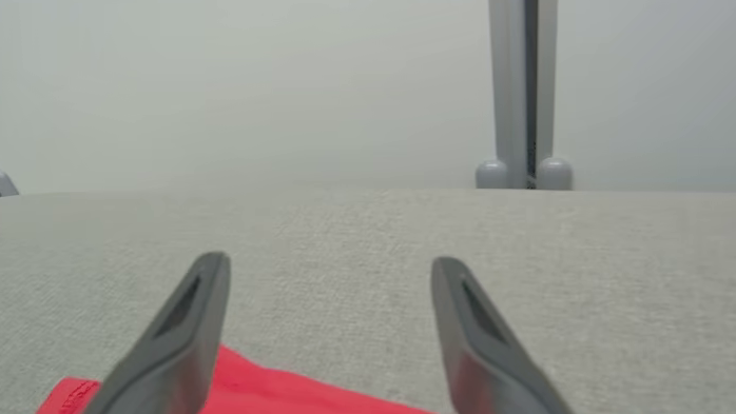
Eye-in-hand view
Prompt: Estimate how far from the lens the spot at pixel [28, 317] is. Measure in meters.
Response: Estimated at 0.311 m.

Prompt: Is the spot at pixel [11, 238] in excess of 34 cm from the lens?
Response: yes

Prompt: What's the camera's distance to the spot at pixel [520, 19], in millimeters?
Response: It's 573 mm away.

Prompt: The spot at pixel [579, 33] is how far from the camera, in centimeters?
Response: The depth is 55.5 cm.

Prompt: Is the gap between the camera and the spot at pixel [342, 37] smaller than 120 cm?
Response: yes

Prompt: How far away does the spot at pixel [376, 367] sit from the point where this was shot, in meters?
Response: I'd estimate 0.229 m.

